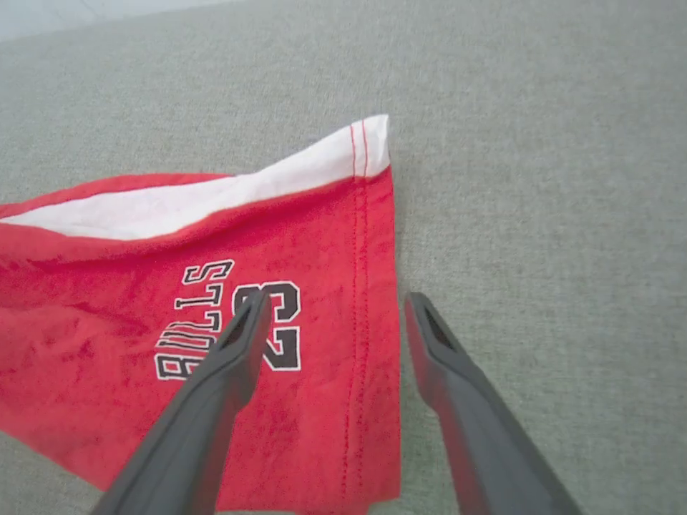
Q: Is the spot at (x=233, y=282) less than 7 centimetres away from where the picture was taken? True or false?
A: False.
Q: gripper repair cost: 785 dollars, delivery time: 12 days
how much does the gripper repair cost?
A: the gripper repair costs 785 dollars.
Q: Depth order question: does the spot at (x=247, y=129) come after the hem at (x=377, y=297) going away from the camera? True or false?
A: True.
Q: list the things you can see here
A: a red and white garment, two dark gripper fingers and a grey surface.
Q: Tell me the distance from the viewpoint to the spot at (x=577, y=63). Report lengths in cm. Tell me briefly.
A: Looks like 21.2 centimetres.
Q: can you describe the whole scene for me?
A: a red garment with a white band and printed text is spread out on a plain grey surface, filling much of the left side. two dark gripper fingers reach in from the bottom, one of them over the fabric. the right side of the surface is empty.
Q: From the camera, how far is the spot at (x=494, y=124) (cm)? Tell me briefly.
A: Around 19.4 centimetres.
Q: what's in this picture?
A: a red piece of fabric with white trim and black lettering lies on a grey surface, with two dark gripper fingers in front of it.
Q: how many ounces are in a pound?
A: 16 ounces
